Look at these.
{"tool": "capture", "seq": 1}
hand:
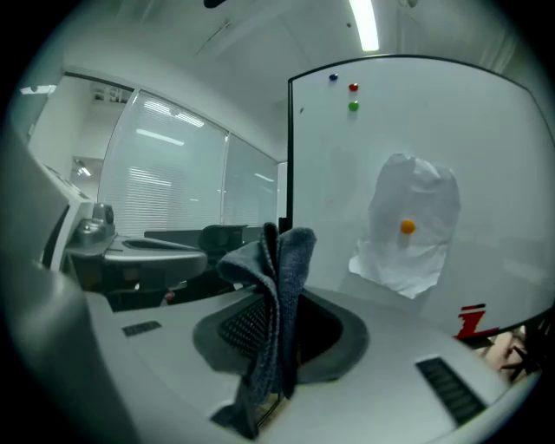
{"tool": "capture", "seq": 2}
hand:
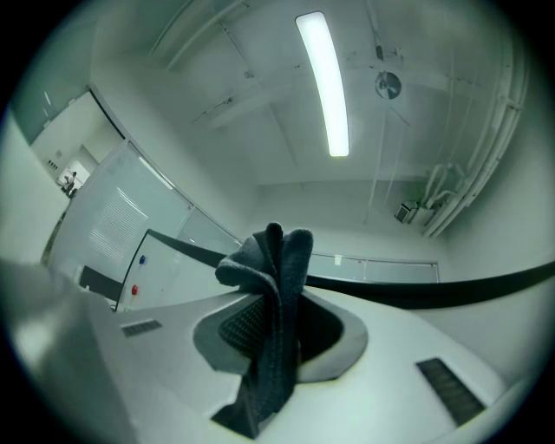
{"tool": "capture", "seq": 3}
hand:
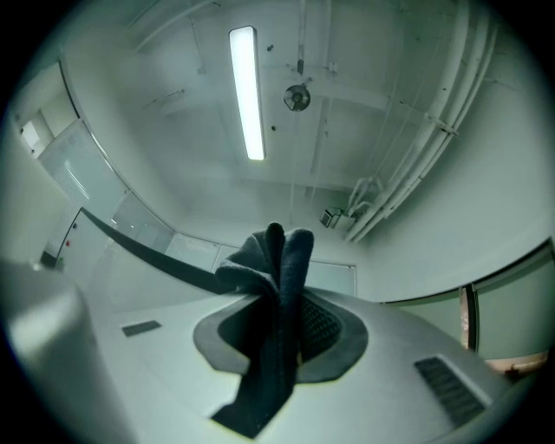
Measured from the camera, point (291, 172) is 2299 millimeters away.
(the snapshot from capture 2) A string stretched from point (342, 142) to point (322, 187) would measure 1664 millimeters.
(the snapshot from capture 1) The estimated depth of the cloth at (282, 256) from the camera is 93 millimeters.
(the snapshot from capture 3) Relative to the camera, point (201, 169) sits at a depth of 2547 millimeters.
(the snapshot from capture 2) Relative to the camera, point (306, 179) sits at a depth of 2497 millimeters.
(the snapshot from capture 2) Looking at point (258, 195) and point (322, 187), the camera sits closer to point (322, 187).
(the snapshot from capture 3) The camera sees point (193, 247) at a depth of 2178 millimeters.
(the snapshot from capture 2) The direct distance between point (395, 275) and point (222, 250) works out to 2874 millimeters.
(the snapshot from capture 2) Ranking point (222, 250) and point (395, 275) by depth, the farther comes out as point (222, 250).
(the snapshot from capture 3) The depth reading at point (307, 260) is 98 millimeters.
